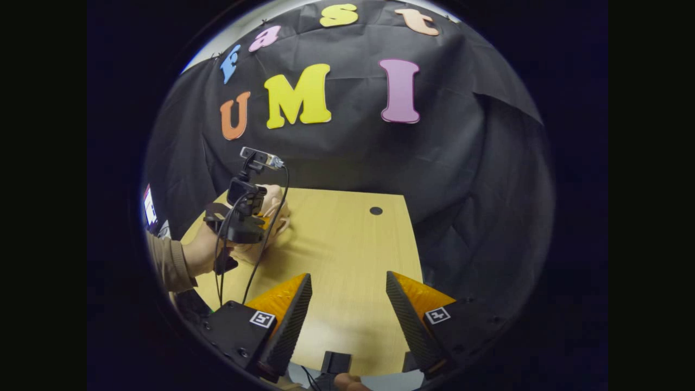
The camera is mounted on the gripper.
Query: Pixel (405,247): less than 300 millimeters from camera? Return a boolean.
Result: false
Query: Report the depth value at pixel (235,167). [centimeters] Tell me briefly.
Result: The distance from the camera to pixel (235,167) is 92.8 centimeters.
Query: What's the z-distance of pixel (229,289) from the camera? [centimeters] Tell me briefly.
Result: The camera is separated from pixel (229,289) by 42.8 centimeters.
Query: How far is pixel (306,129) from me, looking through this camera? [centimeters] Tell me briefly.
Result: Relative to the camera, pixel (306,129) sits at a depth of 71.0 centimeters.
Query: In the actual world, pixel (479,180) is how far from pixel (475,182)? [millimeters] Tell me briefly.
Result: The distance separating pixel (479,180) and pixel (475,182) is roughly 35 millimeters.
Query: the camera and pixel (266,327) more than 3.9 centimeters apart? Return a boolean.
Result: true
